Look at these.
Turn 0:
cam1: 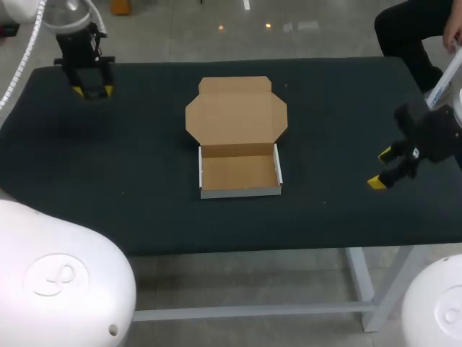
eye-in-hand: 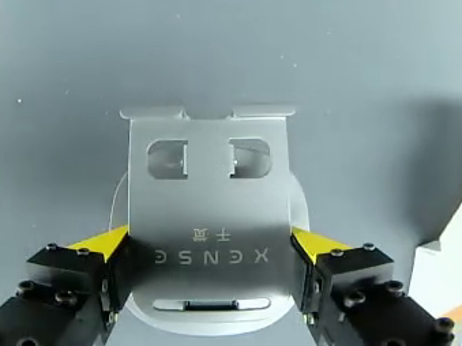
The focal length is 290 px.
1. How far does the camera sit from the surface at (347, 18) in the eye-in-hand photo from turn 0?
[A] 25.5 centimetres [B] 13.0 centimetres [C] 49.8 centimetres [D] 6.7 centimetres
[A]
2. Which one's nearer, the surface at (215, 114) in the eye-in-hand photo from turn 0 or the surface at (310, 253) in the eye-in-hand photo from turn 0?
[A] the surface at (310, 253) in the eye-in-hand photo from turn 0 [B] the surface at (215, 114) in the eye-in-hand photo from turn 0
[A]
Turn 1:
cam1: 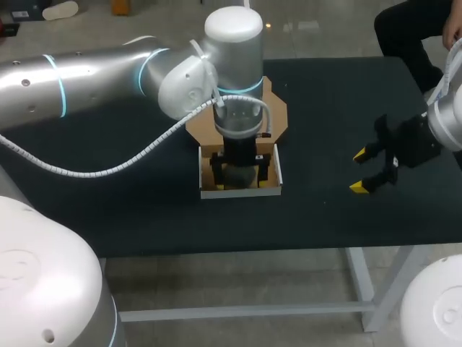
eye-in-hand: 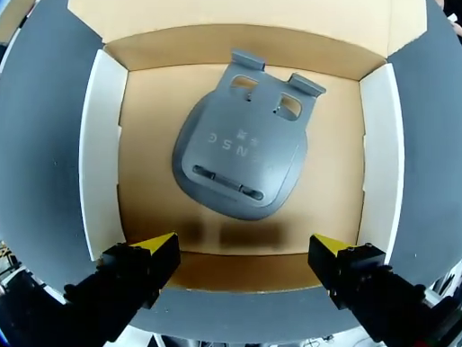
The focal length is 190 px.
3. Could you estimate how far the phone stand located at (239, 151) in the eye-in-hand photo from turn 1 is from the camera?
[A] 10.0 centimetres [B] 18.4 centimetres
[A]
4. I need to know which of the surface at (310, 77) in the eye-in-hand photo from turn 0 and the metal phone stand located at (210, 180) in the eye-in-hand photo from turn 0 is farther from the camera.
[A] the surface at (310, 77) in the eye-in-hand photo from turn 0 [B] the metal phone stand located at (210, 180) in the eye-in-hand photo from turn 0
[A]
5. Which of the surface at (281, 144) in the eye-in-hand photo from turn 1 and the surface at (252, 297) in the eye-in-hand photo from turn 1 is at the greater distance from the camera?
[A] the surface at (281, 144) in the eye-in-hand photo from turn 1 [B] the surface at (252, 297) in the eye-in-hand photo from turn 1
[B]
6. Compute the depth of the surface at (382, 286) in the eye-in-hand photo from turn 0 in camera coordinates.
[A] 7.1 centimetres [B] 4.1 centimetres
[A]
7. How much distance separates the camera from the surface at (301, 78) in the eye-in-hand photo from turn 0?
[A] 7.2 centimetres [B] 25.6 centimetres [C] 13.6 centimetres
[B]
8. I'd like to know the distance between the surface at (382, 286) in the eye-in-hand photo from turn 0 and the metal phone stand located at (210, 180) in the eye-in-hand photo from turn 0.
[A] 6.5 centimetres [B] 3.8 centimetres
[A]
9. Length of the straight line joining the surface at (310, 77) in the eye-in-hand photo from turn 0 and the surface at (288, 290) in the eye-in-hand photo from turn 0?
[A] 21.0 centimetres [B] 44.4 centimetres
[A]
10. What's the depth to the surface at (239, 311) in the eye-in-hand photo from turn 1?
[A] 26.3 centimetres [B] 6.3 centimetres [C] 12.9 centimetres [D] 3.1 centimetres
[C]
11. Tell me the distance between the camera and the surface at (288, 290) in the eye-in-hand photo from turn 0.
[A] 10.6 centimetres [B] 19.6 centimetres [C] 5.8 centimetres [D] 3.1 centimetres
[A]
